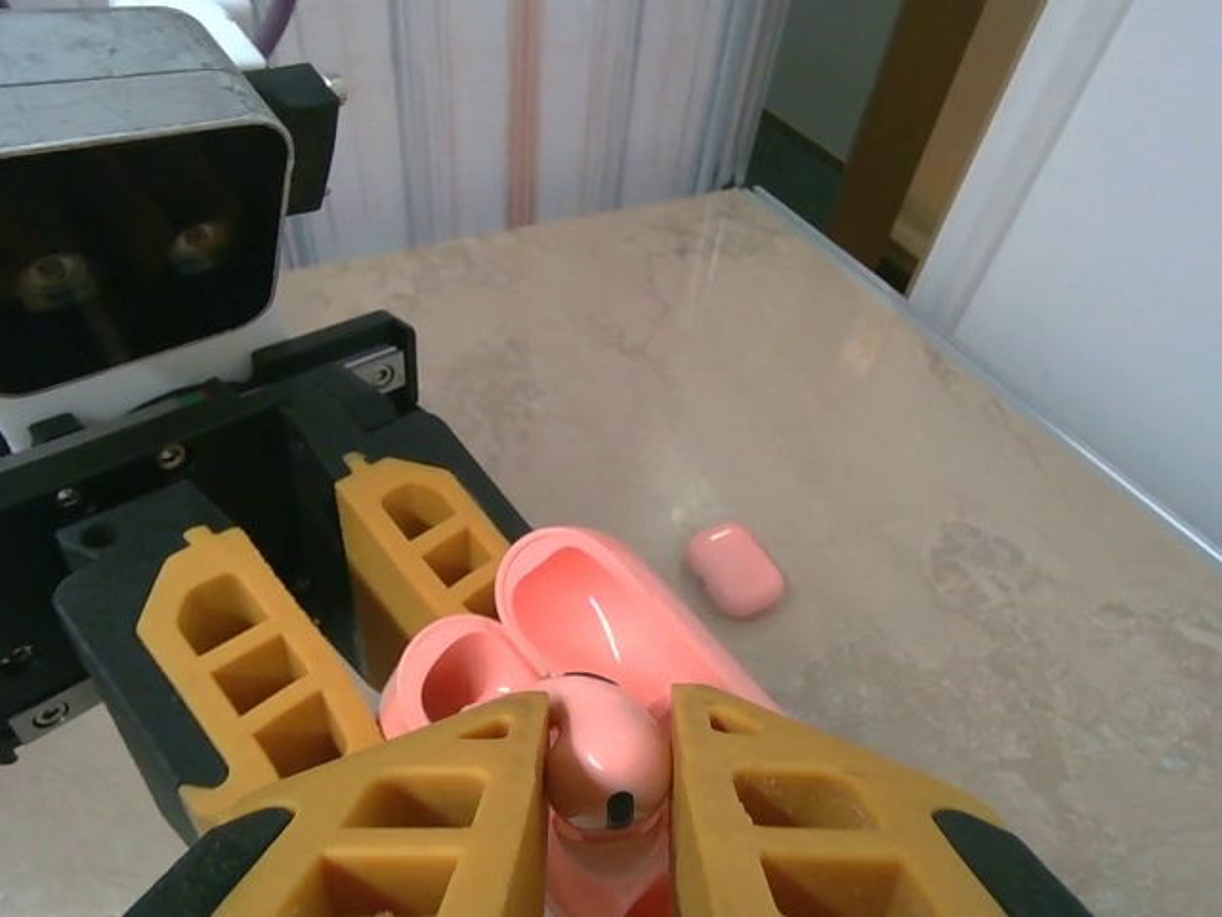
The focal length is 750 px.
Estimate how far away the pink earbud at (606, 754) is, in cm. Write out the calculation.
True size ~ 1.7 cm
Edge pixels: (600, 677), (612, 831)
Size in pixels = sqrt((612 - 600)**2 + (831 - 677)**2) = 154 px
Depth = focal length * true size / size in pixels = 750 * 1.7 / 154 = 8.3 cm
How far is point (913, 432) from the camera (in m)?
0.57
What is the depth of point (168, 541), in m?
0.12
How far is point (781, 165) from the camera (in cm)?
281.2
